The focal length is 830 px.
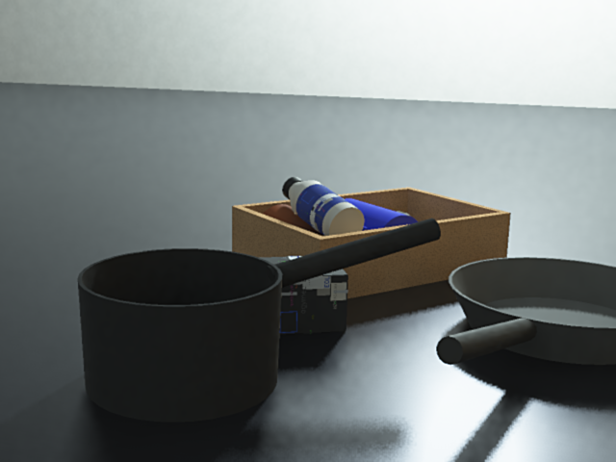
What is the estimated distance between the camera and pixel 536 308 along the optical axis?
0.921 meters

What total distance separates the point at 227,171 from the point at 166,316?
117.6 cm

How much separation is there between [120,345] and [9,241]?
60.2 cm

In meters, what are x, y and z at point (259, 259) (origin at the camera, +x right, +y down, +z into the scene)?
(-0.044, 0.026, 0.750)

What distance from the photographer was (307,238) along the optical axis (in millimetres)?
931

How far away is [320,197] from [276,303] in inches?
13.00

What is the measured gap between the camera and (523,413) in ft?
2.208

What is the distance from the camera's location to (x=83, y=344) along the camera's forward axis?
67.5cm

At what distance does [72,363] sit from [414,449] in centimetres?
32.4

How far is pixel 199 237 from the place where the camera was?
1.212 m

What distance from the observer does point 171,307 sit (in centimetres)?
61.6

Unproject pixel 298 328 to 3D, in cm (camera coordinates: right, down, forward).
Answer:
(-0.9, 9.8, 83.3)

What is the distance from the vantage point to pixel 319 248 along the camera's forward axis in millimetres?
914

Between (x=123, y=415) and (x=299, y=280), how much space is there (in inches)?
7.57

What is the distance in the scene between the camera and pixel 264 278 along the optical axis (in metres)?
0.747

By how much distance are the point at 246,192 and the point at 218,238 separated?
1.153 ft

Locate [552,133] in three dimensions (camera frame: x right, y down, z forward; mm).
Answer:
(780, -311, 2648)

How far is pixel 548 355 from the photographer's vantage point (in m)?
0.782
